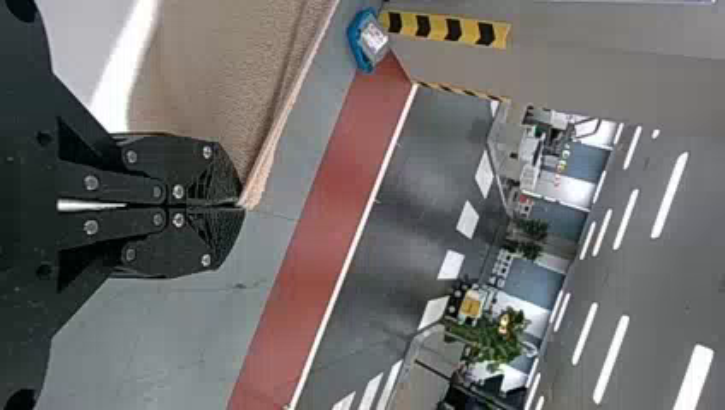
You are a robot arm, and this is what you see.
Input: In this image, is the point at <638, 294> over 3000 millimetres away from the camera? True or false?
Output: true
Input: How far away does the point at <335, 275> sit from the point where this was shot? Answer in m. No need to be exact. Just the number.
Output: 2.94
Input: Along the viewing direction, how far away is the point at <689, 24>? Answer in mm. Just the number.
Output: 1618
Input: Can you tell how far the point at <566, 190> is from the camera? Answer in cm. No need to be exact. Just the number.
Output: 1316
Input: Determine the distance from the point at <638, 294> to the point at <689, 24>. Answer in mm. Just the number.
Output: 4510
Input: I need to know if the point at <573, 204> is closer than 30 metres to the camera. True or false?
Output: true
